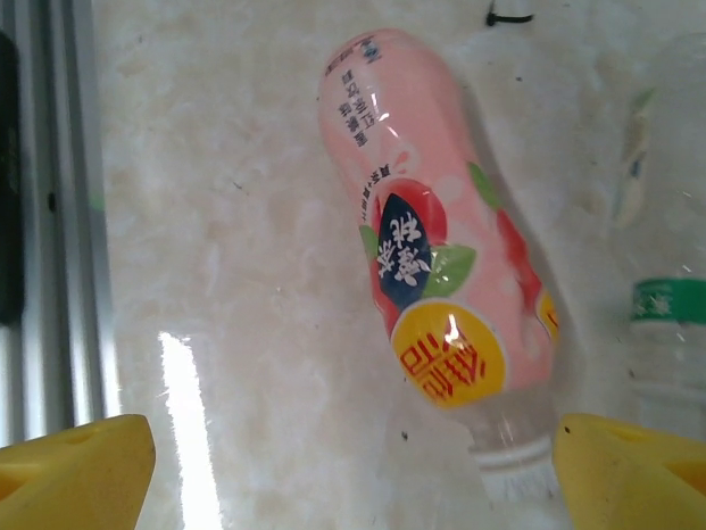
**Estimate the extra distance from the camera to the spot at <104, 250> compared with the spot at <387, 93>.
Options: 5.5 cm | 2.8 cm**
5.5 cm

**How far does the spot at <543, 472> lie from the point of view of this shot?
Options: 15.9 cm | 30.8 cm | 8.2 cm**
15.9 cm

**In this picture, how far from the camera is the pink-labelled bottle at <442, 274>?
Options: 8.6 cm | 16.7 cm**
16.7 cm

